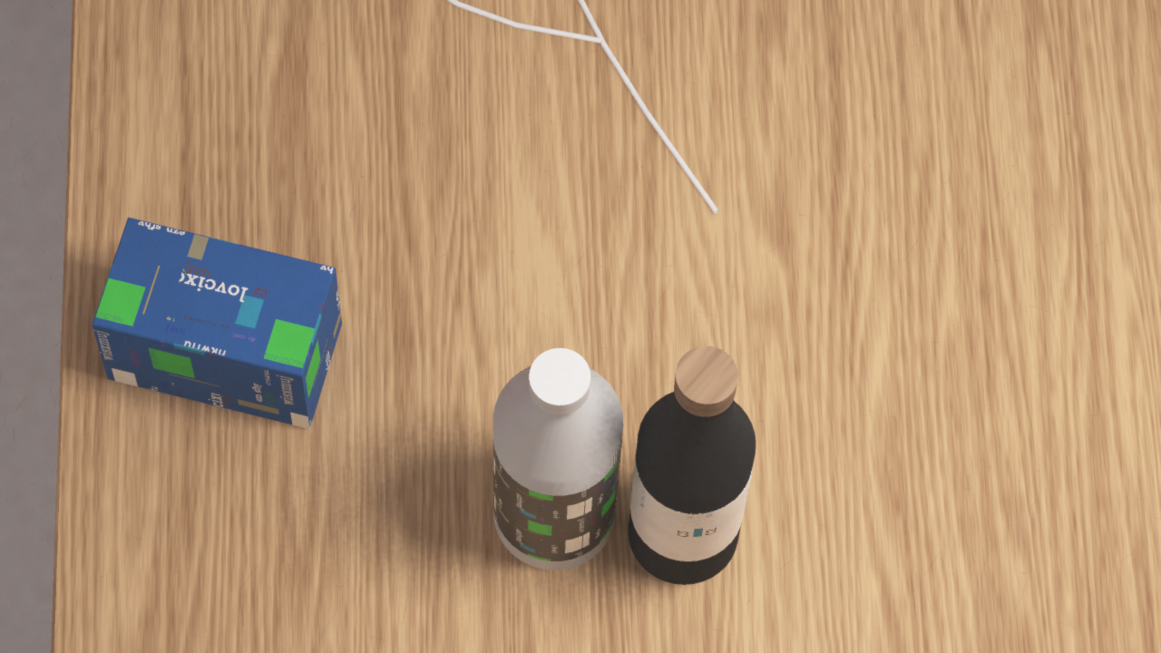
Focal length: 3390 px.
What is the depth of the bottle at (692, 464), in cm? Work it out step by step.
True size ≈ 5.9 cm
Endpoints: (635, 458), (751, 472)
Size in the image = sqrt((751 - 635)^2 + (472 - 458)^2) = 117 px
Distance from the camera = focal length * true size / size in the image = 3390 * 5.9 / 117 = 170.9 cm
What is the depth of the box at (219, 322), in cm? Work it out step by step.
True size ≈ 13.1 cm
Endpoints: (103, 294), (333, 350)
Size in the image = sqrt((333 - 103)^2 + (350 - 294)^2) = 237 px
Distance from the camera = focal length * true size / size in the image = 3390 * 13.1 / 237 = 187.4 cm
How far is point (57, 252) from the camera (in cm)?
277.8
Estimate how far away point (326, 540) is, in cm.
183.0
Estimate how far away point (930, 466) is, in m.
1.854
